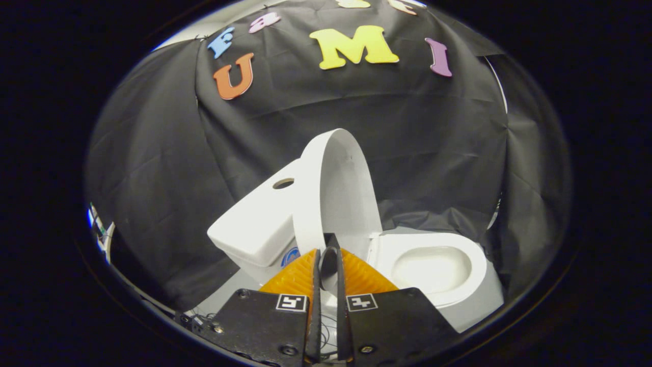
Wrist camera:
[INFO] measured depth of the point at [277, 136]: 88 centimeters
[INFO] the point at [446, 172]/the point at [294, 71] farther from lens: the point at [446, 172]
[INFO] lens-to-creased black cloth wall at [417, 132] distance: 79 centimeters
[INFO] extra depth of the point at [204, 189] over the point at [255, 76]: 22 centimeters
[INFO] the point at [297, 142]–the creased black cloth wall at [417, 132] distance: 69 centimeters
